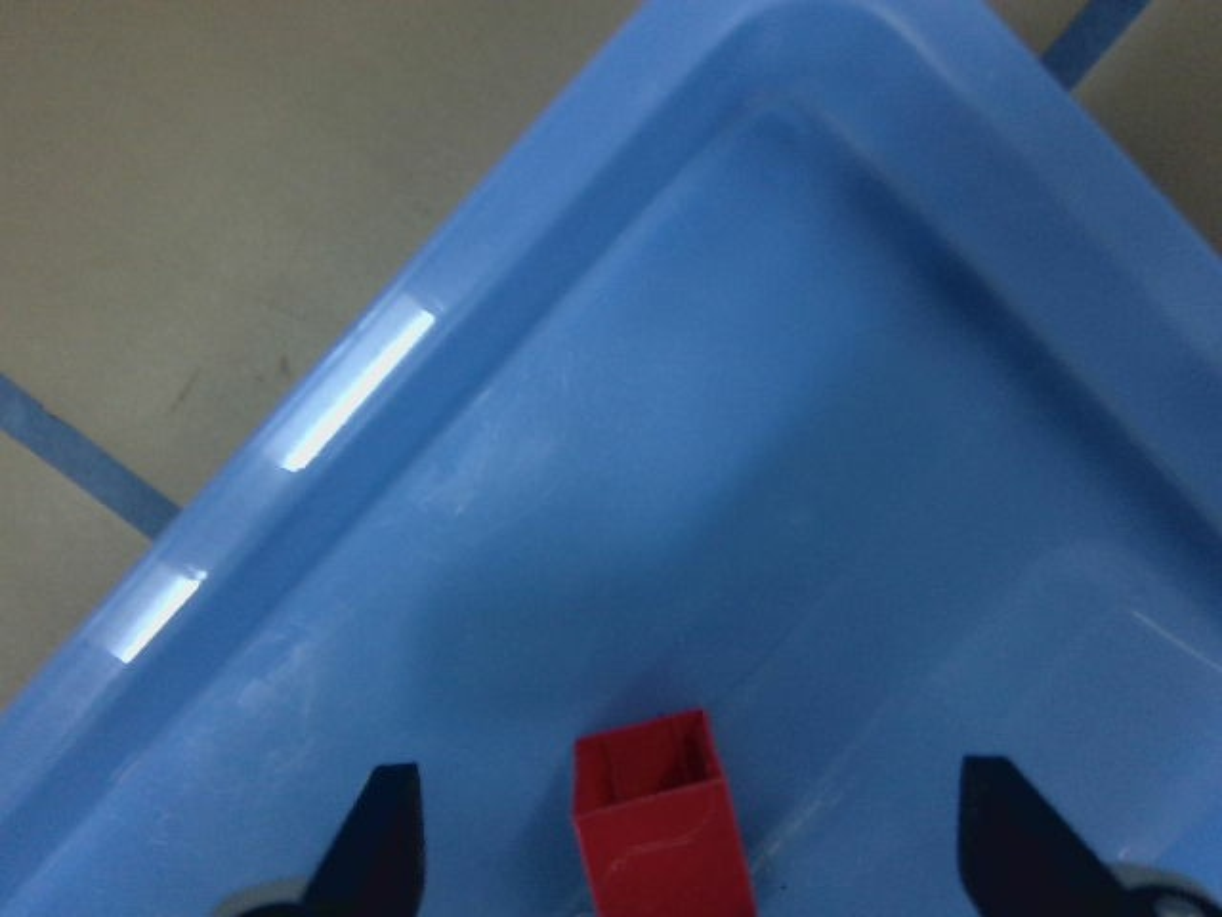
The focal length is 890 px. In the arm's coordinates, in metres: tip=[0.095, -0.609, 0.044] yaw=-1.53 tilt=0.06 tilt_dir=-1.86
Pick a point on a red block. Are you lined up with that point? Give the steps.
Red block: at (655, 822)
Spot straight below the gripper: (661, 685)
Offset right in the image ≈ -0.005 m
Offset up in the image ≈ -0.011 m
Image right, in the arm's axes = (cos(yaw), sin(yaw)) = (cos(-1.53), sin(-1.53)) = (0.041, -0.999)
Image up, in the arm's axes = (-sin(yaw), cos(yaw)) = (0.999, 0.041)
Move = offset right · image right + offset up · image up = -0.005 · (0.041, -0.999) + (-0.011) · (0.999, 0.041) = (-0.011, 0.005) m
Goal = tip + move = (0.095, -0.609) + (-0.011, 0.005) = (0.084, -0.604) m
Distance to move = √((-0.011)² + 0.005²) = 0.012 m
Lined up (within 0.02 m)? 0.012 < 0.02, so yes
